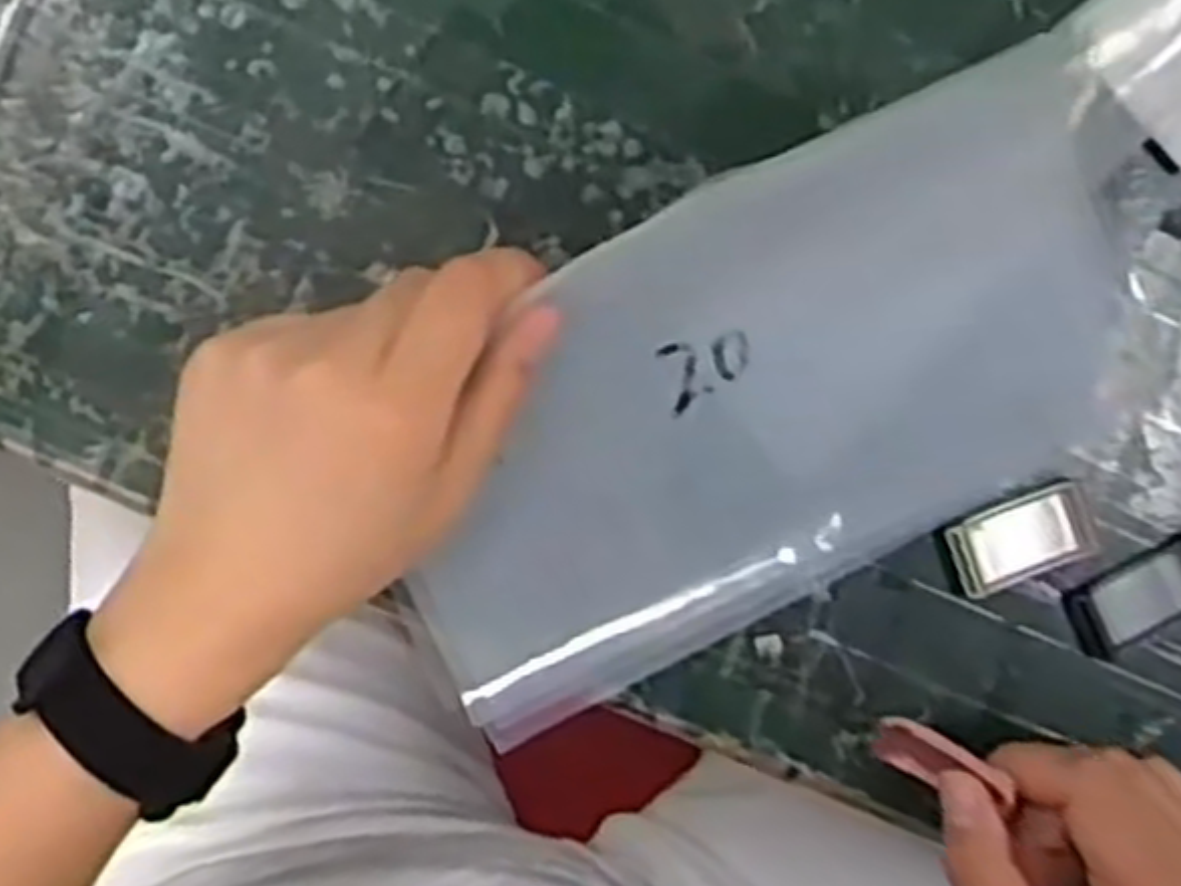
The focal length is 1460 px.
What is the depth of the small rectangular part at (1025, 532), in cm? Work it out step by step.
Edge pixels: (946, 570), (1087, 511)
Real size ≈ 4.7 cm
Size in pixels = √((1087 - 946)² + (570 - 511)²) = 153 px
Depth = focal length · real size / size in pixels = 1460 · 4.7 / 153 = 44.8 cm
